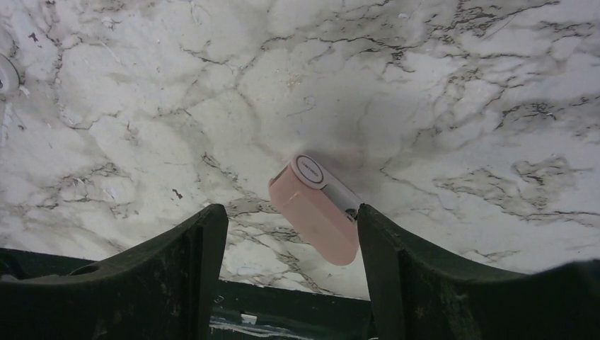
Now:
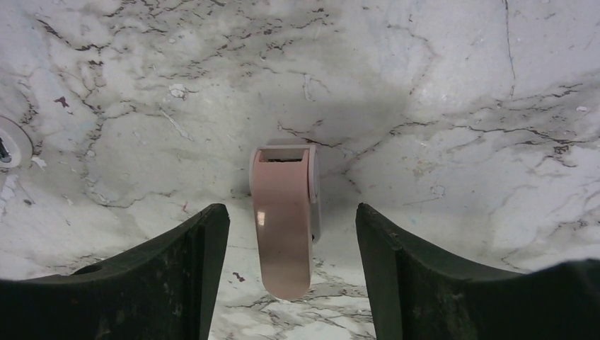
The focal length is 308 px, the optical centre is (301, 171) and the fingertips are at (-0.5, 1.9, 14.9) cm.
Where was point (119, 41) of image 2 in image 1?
out of view
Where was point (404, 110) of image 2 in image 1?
[267, 26]
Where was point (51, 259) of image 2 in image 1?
[43, 180]
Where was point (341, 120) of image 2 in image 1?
[223, 39]
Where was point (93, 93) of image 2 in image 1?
[52, 28]
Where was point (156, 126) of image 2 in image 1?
[98, 54]
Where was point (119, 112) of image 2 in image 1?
[71, 44]
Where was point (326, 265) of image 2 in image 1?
[240, 179]
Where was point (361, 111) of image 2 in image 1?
[236, 30]
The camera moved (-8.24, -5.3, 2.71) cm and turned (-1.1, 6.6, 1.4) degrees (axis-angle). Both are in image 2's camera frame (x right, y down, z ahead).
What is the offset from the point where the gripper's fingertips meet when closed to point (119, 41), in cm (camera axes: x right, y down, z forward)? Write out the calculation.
Match in image 1: out of view, so can't triangulate
Depth by eye ≈ 13.0 cm
Right of the camera ≈ -7.8 cm
Down from the camera ≈ -5.6 cm
From the fingertips = (right, down, depth) - fingertips = (-7.8, -5.6, 13.0) - (-0.5, 1.9, 14.9) = (-7.3, -7.5, -1.9) cm
Between the fingers? no
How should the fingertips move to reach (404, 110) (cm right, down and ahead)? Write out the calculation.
Match in image 1: (267, 26)
Lens distortion: small
Corrected for the turn = (267, 26) rotated by (1.1, -6.6, -1.4) degrees = (226, 17)
Disparity in x = 226 - 404 = -178 px
Pixels from centre = 226 - 301 = -75 px
Depth = (focal length · move right - pixels from centre · move ahead) / disparity = (308 · (-8.24) - (-75) · 2.71) / (-178) = (-2537.92 - (-203.25)) / (-178) = -2334.67 / (-178) = 13.1 cm
Right of the camera = (x - centre x) · depth / focal length = (404 - 301) · 13.1 / 308 = 4.4 cm
Down from the camera = (y - centre y) · depth / focal length = (110 - 171) · 13.1 / 308 = -2.6 cm
From the fingertips = (right, down, depth) - fingertips = (4.4, -2.6, 13.1) - (-0.5, 1.9, 14.9) = (4.9, -4.5, -1.8) cm
Between the fingers? no
